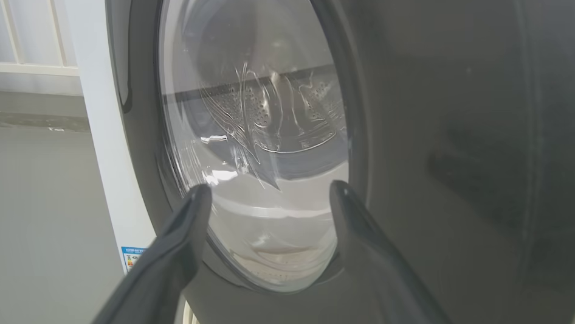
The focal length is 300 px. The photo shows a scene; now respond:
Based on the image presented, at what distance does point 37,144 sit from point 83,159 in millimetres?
214

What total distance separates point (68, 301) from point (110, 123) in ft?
1.278

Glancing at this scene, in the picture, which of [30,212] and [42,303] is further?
[30,212]

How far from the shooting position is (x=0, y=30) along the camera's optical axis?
99.2cm

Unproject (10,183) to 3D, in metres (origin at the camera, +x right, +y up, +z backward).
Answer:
(-0.803, -0.065, -0.832)

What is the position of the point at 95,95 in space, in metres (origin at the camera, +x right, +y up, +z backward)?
(-0.269, 0.092, -0.404)

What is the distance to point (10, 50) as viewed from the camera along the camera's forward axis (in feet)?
3.388

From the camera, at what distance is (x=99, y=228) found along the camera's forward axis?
0.741 meters

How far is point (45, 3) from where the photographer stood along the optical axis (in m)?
0.970

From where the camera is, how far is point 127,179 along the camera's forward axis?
475 millimetres

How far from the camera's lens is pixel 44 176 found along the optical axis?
885mm

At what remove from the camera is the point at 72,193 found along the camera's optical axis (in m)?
0.838

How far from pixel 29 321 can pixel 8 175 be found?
0.564m

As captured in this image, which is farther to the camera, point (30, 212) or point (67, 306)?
point (30, 212)

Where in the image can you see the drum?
[266,108]

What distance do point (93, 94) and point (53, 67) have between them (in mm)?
971

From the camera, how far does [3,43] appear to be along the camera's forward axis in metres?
1.016
